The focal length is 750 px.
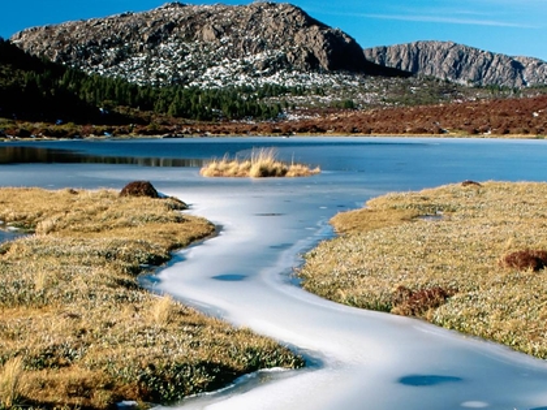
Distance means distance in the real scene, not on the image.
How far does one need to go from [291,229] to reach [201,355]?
53.5ft

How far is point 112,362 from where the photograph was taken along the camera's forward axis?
11.7 metres

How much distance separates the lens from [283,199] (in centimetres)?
3851

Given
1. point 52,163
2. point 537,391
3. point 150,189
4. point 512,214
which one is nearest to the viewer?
point 537,391

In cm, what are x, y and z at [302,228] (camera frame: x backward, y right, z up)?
(-2881, 111, -90)

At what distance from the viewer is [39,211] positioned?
32450 mm

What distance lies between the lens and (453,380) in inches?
471

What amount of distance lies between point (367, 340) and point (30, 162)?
59.8 m

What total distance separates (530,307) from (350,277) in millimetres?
4850

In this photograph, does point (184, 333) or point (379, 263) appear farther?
point (379, 263)

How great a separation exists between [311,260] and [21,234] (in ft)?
41.2

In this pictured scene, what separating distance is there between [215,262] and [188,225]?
6.57m

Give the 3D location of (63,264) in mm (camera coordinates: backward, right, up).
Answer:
(-20277, -5765, -1642)

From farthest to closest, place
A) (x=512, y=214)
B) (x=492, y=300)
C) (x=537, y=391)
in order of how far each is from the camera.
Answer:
(x=512, y=214)
(x=492, y=300)
(x=537, y=391)

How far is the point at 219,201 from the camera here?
38.0 metres

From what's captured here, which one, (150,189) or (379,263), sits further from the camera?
(150,189)

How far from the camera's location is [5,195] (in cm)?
3813

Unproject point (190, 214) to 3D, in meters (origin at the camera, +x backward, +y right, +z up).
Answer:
(-32.30, -3.59, -0.39)

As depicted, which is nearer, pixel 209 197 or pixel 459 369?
pixel 459 369

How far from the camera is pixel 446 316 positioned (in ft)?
51.3

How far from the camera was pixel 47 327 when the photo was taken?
44.3 feet

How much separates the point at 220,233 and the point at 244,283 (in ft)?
27.6

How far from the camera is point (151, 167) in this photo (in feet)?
210
